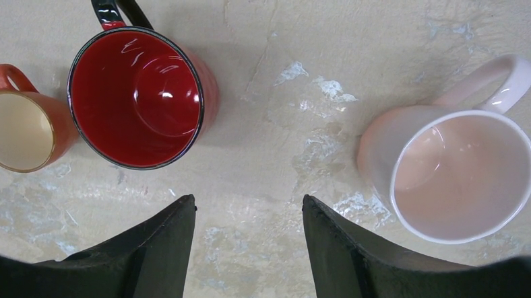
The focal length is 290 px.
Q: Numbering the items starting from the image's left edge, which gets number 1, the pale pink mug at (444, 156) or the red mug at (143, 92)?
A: the red mug
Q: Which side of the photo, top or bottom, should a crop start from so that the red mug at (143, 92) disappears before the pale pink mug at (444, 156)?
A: top
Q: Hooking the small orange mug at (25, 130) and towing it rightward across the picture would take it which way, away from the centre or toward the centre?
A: toward the centre
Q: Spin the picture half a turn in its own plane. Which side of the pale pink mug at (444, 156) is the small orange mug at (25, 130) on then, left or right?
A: right
